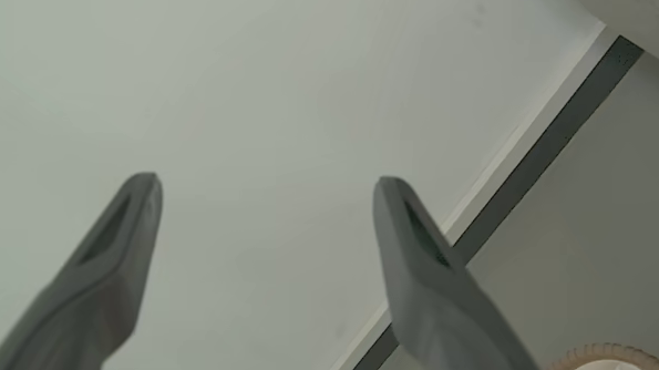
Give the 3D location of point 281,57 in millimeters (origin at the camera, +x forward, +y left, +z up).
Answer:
(575, 54, 139)

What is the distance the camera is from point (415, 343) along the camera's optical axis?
85 millimetres

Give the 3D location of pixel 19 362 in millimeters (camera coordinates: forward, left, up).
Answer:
(65, 40, -23)

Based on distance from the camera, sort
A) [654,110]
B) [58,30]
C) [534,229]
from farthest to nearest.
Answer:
[534,229] → [654,110] → [58,30]

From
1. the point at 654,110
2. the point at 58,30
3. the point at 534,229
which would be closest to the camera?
the point at 58,30

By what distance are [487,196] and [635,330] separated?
0.754 feet

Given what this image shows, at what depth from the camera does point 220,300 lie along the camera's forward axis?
76.6cm

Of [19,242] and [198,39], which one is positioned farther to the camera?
[19,242]

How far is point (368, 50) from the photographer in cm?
59.0

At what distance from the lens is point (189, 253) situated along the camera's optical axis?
70.6cm

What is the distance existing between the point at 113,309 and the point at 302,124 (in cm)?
55.4

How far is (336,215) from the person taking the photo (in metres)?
0.714

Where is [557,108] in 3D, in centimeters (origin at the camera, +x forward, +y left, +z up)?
(66.8, -26.9, 9.3)

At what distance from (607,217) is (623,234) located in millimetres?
27

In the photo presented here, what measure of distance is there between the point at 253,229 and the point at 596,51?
1.518 feet

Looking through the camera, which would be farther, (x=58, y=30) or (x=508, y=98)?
(x=508, y=98)

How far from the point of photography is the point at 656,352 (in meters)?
0.537

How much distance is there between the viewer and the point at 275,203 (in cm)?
68.5

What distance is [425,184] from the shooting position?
0.710 meters

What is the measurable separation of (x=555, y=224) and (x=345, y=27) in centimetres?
35.5

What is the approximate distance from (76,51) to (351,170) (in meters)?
0.346

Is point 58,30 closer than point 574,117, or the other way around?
point 58,30

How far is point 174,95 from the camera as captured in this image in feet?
1.891
